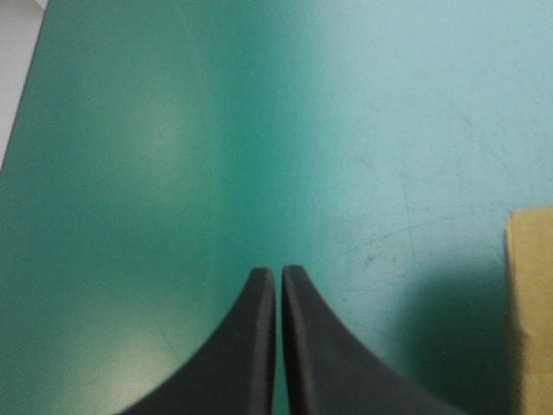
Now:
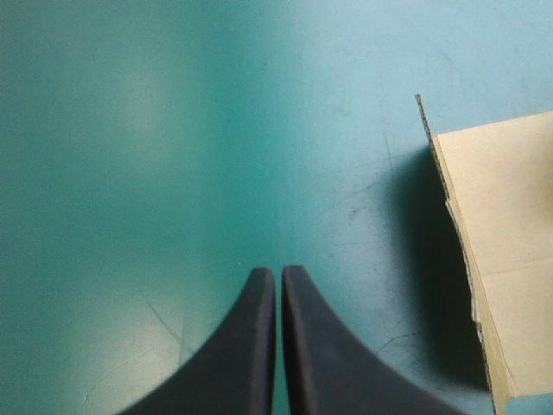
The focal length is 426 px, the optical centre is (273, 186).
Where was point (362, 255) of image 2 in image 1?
[375, 303]
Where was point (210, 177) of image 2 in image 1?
[233, 213]
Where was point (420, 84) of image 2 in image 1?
[441, 144]
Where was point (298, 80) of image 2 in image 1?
[325, 129]
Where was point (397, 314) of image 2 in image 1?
[406, 367]
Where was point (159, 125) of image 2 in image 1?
[190, 159]
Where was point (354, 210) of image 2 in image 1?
[370, 258]
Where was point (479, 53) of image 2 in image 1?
[499, 120]
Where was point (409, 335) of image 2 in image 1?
hidden
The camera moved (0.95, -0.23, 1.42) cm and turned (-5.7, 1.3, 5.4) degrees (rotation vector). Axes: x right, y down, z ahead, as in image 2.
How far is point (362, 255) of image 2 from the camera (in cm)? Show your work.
Same point in image 1: (375, 303)
Lens distortion: small
Without the rotation = (375, 303) rotated by (5.7, -1.3, -5.4) degrees = (371, 249)
Disparity in x = 371 − 362 = 9 px, too small to triangulate
Depth by eye ≈ 31.1 cm
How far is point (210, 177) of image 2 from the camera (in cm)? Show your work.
Same point in image 1: (233, 213)
Lens distortion: small
Without the rotation = (233, 213) rotated by (5.7, -1.3, -5.4) degrees = (224, 175)
Disparity in x = 224 − 210 = 14 px
Pixels from centre = 224 − 273 = -49 px
Depth = (focal length × move right − pixels from centre × move ahead) / disparity = (426 × 0.95 − (-49) × 1.42) / 14 = (404.7 − (-69.58)) / 14 = 474.28 / 14 = 33.9 cm
